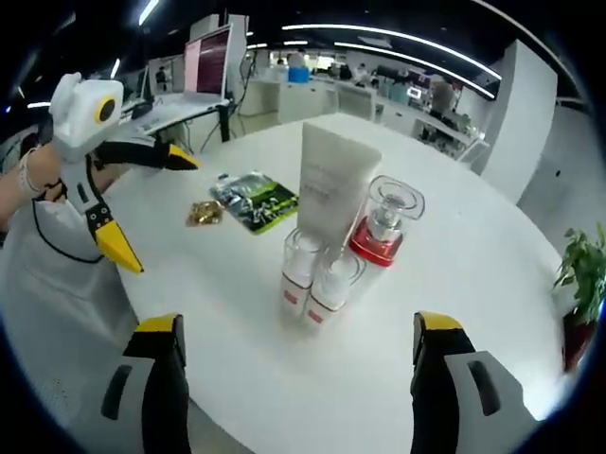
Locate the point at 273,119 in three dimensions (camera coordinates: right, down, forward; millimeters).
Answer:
(-441, -1838, 3014)

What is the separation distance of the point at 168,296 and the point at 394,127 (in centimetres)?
240.7

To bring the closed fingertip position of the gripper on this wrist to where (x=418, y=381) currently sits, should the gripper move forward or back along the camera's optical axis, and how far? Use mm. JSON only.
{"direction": "back", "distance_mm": 76}

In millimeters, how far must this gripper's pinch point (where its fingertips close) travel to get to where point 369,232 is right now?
65

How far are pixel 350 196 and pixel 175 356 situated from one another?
13.6 centimetres

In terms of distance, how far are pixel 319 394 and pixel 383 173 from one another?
0.506m

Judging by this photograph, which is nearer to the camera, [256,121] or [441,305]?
[441,305]

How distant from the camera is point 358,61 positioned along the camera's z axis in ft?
12.164

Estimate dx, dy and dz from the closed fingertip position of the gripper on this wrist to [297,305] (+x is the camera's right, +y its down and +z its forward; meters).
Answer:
(-0.013, 0.019, 0.054)

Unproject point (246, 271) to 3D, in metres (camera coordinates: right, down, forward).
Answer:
(-0.069, 0.057, 0.254)

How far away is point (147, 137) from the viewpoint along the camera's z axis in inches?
6.92

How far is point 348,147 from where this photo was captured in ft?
0.376

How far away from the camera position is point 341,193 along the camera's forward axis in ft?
0.437

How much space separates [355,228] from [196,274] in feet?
0.703

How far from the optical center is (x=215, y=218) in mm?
318

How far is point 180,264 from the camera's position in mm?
248

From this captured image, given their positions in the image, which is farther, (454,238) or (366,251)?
(454,238)

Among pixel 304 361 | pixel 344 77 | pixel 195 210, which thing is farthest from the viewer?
pixel 344 77

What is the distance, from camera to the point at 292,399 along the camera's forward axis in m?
0.148

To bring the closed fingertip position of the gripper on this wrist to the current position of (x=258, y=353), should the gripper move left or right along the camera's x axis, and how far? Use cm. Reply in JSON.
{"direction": "left", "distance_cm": 5.4}

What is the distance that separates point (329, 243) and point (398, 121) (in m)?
2.305

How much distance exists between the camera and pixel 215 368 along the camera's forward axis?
16.2cm

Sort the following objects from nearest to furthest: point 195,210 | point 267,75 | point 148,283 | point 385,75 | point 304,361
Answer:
point 304,361, point 148,283, point 195,210, point 267,75, point 385,75

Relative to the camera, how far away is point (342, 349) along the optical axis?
0.192 m

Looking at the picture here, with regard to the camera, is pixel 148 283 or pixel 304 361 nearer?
pixel 304 361

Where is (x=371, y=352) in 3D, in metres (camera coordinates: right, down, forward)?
(0.083, 0.143, 0.189)

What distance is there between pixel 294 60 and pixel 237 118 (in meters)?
2.070
